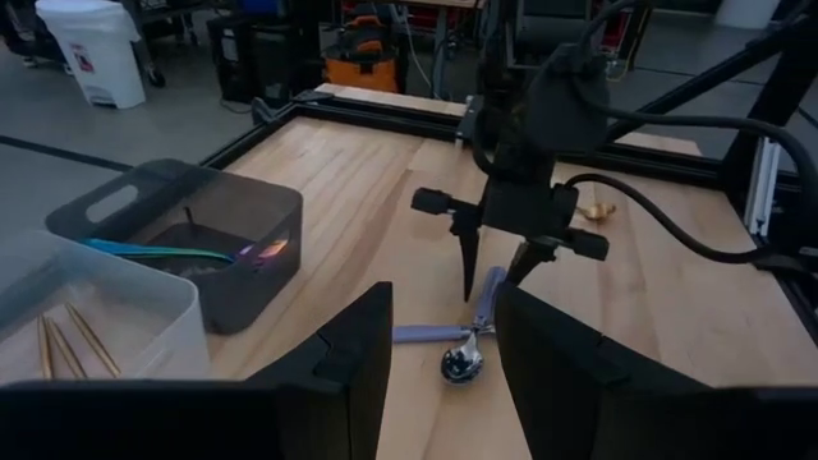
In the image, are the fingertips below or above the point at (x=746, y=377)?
above

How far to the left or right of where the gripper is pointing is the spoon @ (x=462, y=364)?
3.1 cm to the right

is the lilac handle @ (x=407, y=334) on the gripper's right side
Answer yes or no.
no

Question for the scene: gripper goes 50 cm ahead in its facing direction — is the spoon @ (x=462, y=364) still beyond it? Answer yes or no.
no

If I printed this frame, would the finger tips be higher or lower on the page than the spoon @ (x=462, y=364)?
higher

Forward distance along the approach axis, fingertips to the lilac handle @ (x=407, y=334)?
22.8 cm

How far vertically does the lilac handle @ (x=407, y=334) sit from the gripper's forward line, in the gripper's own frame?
16.0 cm down

